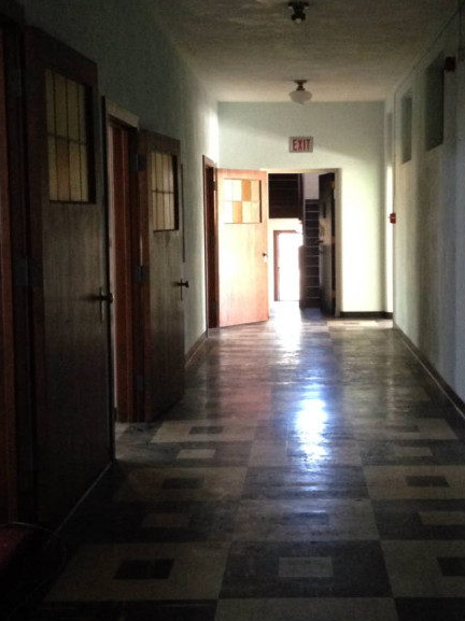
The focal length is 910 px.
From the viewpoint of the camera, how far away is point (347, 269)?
39.5 feet

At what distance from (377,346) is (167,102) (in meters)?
3.60

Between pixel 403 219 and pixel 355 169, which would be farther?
pixel 355 169

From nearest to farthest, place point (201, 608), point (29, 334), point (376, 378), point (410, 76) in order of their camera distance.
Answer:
point (201, 608)
point (29, 334)
point (376, 378)
point (410, 76)

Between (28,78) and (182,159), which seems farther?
(182,159)

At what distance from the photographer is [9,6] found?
347cm

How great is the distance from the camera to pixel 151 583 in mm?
3493

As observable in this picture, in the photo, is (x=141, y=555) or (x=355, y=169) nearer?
(x=141, y=555)

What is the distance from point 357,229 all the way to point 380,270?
2.07 ft

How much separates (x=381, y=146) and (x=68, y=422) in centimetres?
844

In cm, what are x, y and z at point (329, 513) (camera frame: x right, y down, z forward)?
(45, 93, 422)

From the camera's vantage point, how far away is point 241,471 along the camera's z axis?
4.97 meters

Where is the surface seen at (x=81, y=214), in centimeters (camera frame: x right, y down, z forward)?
(-74, -47, 453)

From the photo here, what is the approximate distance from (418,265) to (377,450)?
11.9ft

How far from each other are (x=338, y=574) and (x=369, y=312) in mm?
8895

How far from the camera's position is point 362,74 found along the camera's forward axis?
955 centimetres

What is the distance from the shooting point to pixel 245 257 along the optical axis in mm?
11783

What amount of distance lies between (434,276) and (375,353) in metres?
1.76

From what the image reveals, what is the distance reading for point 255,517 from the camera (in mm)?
4210

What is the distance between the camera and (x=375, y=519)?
412 centimetres

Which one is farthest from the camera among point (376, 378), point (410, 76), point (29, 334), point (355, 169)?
point (355, 169)

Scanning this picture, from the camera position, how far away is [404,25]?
23.1ft

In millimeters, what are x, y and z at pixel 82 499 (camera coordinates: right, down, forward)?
(-726, 920, 4553)
